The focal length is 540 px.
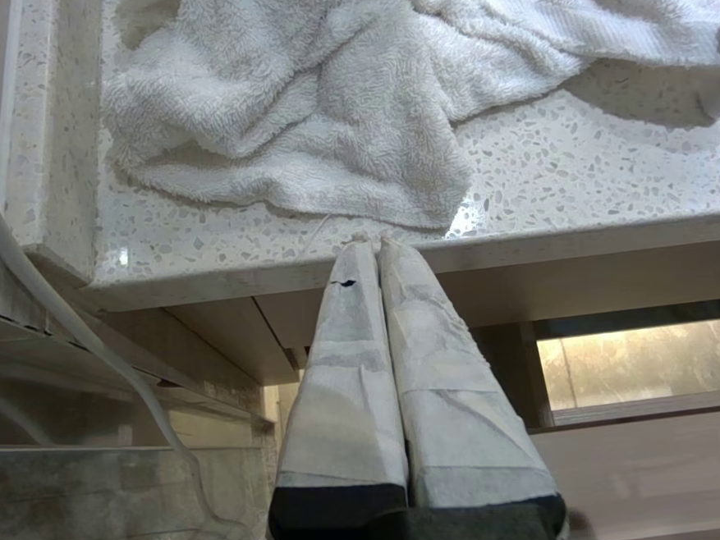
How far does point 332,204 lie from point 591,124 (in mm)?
119

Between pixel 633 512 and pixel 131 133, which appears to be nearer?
pixel 131 133

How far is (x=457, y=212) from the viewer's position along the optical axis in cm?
21.3

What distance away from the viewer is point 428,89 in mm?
202

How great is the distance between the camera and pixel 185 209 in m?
0.210

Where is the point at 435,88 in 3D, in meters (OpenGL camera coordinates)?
(0.028, 0.069, -0.203)

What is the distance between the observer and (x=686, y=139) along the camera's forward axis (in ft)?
0.768

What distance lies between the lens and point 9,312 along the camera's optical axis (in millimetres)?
165

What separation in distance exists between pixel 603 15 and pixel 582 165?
0.060 m

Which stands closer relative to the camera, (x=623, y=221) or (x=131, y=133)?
(x=131, y=133)

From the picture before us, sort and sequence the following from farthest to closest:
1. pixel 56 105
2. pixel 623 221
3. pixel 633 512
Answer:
pixel 633 512
pixel 623 221
pixel 56 105

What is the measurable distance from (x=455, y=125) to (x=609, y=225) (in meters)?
0.075

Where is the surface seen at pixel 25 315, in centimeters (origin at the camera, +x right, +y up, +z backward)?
(-11.5, -1.6, -17.4)

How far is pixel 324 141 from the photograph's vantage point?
0.213 metres

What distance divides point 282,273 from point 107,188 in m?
0.080

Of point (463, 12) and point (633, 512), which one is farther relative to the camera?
point (633, 512)

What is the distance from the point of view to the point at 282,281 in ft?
0.720

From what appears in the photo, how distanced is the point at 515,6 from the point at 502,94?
3.9cm

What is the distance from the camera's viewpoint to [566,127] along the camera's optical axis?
0.761 ft

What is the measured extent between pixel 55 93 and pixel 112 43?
0.197 feet

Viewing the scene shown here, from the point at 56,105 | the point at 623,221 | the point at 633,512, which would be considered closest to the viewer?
the point at 56,105

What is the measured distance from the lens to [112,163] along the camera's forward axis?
215mm

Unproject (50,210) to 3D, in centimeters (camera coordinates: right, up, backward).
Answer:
(-10.5, 2.0, -17.3)
